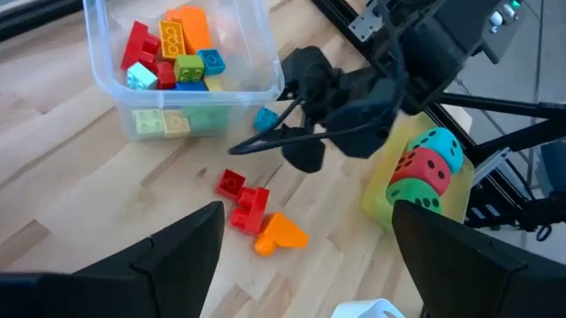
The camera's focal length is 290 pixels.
Q1. Would a 0.5 m advance along the gripper axis move the fingertips beyond the level of the orange block located at (281, 234)?
A1. yes

Q2. So in this frame, is the lime green block located at (150, 124) off to the left or the right of the gripper?
A2. left

Q3. Is the orange block located at (281, 234) located right or left of the gripper in the camera view?
A3. left

Q4. Vertical direction only, in the image: which way is the orange block located at (281, 234) from the lime green block located at (150, 124), up or down?
A4. down

